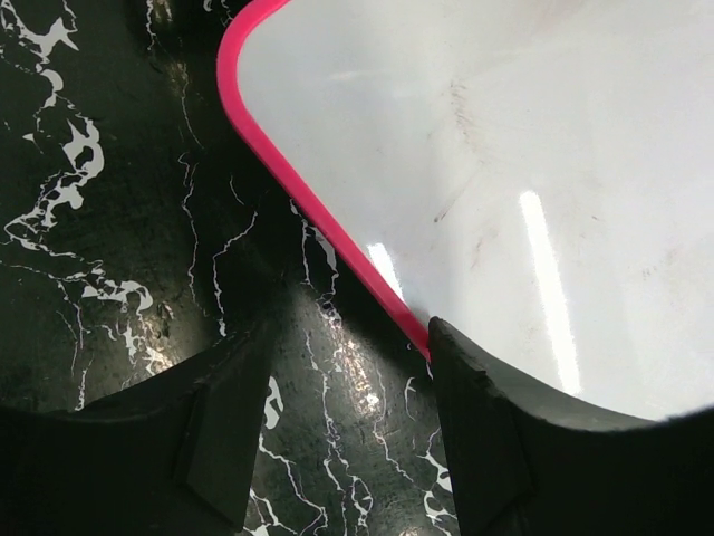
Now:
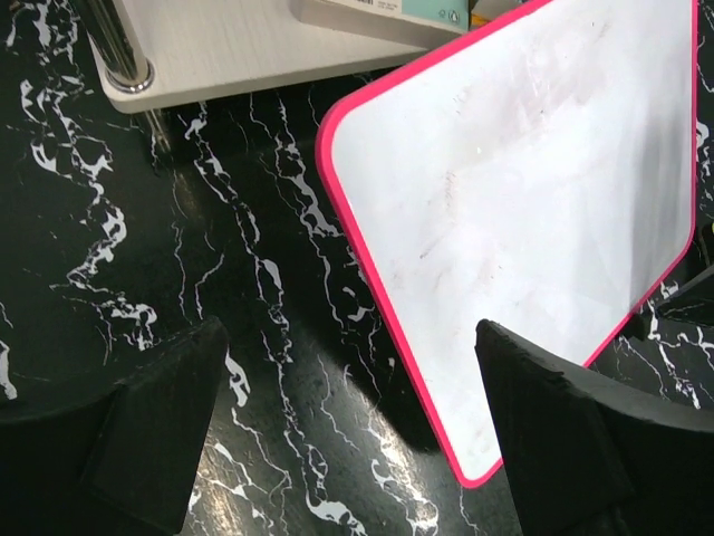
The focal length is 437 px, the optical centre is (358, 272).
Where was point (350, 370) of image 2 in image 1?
[414, 384]
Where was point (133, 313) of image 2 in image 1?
[116, 293]
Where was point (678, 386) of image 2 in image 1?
out of view
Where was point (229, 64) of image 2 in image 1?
out of view
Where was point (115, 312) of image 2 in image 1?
[88, 290]
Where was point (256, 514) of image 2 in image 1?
out of view
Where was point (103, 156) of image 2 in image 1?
[60, 21]
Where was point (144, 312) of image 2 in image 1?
[134, 292]
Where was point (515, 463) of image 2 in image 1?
on the gripper
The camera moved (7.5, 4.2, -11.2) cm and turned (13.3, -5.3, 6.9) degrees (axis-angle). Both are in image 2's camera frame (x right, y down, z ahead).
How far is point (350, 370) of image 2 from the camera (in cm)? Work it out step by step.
Match in image 1: (414, 384)
Lens distortion: small
Corrected for the turn = (414, 384) rotated by (-13.3, 5.3, -6.9) degrees = (484, 493)
Shift in x = 484 − 350 = 134 px
Pixels from centre = 484 − 358 = 126 px
Depth = (focal length × move right − pixels from centre × move ahead) ÷ shift = (437 × 7.5 − 126 × (-11.2)) ÷ 134 = (3277.5 − (-1411.2)) ÷ 134 = 4688.7 ÷ 134 = 35.0 cm
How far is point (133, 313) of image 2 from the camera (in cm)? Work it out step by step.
Match in image 1: (116, 293)
Lens distortion: small
Corrected for the turn = (116, 293) rotated by (-13.3, 5.3, -6.9) degrees = (167, 421)
Shift in y = 421 − 313 = 108 px
Pixels from centre = 421 − 272 = 149 px
Depth = (focal length × move down − pixels from centre × move ahead) ÷ shift = (437 × 4.2 − 149 × (-11.2)) ÷ 108 = (1835.4 − (-1668.8)) ÷ 108 = 3504.2 ÷ 108 = 32.4 cm
